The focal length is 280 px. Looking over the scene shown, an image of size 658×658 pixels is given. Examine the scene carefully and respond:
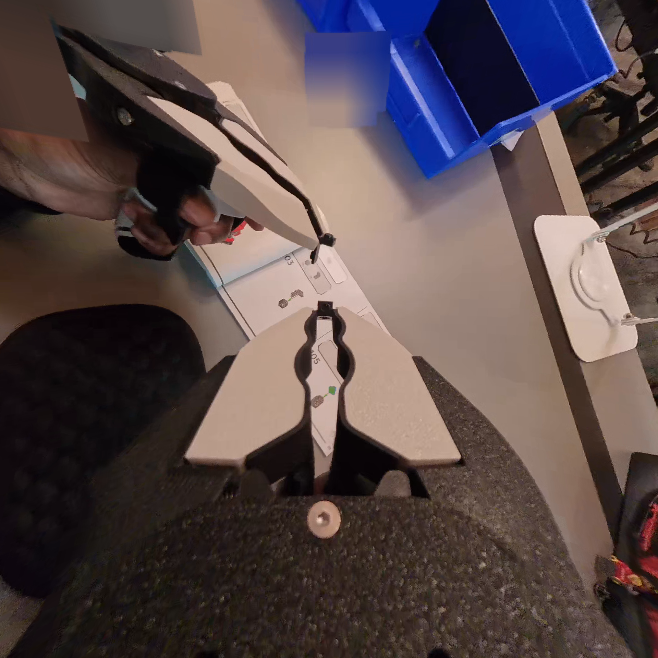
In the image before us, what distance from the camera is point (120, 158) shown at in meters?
0.135

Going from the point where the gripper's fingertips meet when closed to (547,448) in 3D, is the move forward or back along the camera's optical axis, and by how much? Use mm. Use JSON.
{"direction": "forward", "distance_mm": 194}

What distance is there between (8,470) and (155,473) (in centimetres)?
19.7

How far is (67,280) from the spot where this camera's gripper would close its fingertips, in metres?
0.213

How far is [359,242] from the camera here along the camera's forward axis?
308 mm

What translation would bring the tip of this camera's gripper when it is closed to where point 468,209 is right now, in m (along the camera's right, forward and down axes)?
(0.193, 0.234, -0.155)

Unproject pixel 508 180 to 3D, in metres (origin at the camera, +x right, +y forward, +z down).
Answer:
(0.272, 0.419, -0.226)

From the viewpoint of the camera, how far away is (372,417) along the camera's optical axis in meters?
0.074

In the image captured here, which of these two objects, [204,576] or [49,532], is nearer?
[204,576]

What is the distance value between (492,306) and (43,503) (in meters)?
0.450

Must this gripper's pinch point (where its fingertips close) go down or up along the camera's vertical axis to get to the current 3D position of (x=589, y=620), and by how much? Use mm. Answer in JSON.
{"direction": "down", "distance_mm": 53}

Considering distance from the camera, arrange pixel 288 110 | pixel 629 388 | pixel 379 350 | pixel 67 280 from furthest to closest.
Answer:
pixel 629 388
pixel 288 110
pixel 67 280
pixel 379 350

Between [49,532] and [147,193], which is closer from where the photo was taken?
[147,193]

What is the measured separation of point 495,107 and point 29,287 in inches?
21.37

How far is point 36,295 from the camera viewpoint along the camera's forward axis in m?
0.204

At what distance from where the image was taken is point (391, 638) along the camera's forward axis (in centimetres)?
3.8

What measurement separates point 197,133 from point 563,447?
48.1cm

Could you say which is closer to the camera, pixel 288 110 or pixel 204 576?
pixel 204 576

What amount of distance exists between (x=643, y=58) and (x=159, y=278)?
80.16 inches

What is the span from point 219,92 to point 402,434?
0.370 m

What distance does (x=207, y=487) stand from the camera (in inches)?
2.29

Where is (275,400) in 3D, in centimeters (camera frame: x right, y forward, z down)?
(-1.5, 7.8, 2.0)

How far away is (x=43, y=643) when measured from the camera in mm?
40

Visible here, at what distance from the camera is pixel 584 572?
1.049 ft

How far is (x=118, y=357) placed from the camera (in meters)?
0.199

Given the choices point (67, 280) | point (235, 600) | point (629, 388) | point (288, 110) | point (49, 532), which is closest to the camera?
point (235, 600)

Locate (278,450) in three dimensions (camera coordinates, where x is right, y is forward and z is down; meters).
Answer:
(-0.012, 0.067, 0.030)
